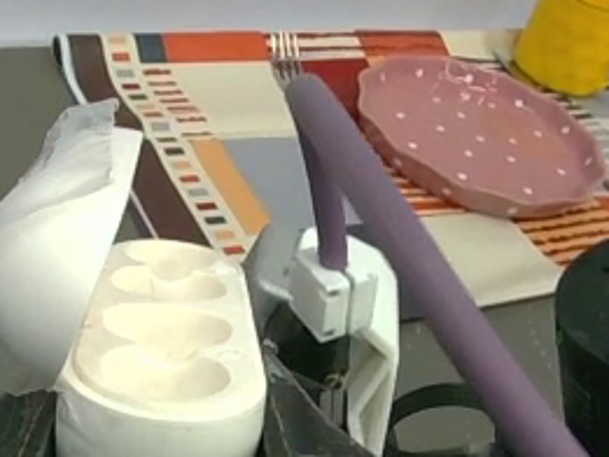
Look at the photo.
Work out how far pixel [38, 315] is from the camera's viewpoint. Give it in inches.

3.7 inches

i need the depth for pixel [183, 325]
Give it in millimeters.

114 millimeters

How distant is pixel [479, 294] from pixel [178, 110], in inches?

9.7 inches

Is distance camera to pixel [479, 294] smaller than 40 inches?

Yes

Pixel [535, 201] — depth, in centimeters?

67.3 centimeters

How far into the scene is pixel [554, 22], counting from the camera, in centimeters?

84.0 centimeters

